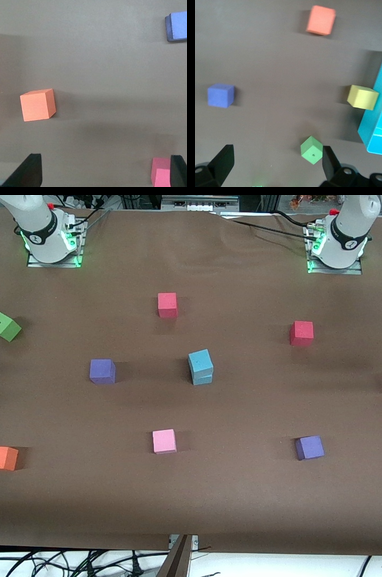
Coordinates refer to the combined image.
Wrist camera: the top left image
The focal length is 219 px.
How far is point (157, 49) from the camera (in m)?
0.55
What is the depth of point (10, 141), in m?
0.57
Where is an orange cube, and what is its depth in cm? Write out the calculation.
Location: (39, 105)
Edges: (21, 107), (54, 103)
Apparent span = √((54 − 21)² + (107 − 103)²) = 33 px
True span ≈ 7.6 cm
Distance from the camera = focal length × true span / apparent span = 219 × 7.6 / 33 = 50.4 cm
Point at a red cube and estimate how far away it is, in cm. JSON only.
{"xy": [162, 175], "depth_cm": 52.1}
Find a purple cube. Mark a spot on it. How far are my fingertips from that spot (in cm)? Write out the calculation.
Where the fingertips would meet: at (106, 159), depth ≈ 16.4 cm
Purple cube: at (182, 26), depth ≈ 48.3 cm
Ahead = object depth − fingertip depth = 48.3 − 16.4 = 31.9 cm
Right of the fingertips ≈ 14.8 cm
Down from the fingertips ≈ -17.6 cm
Total distance = √(ahead² + right² + down²) = √(31.9² + 14.8² + (-17.6)²) = 39.3 cm
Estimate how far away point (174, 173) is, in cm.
13.9
